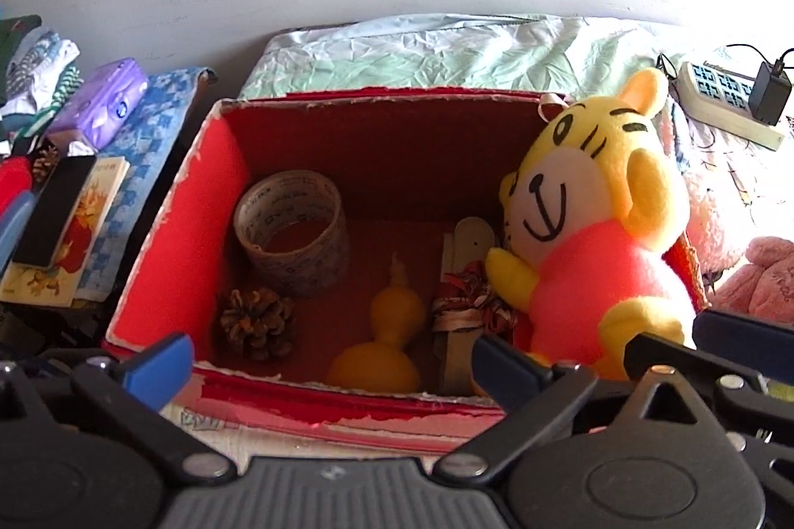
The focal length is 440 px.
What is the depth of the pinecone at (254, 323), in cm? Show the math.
Real size ≈ 5.2 cm
Edge pixels: (254, 288), (256, 361)
Apparent size = √((256 - 254)² + (361 - 288)²) = 73 px
Distance from the camera = focal length × real size / apparent size = 440 × 5.2 / 73 = 31.3 cm
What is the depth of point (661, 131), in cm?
23.5
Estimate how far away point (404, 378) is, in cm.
24.4
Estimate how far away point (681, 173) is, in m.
0.23
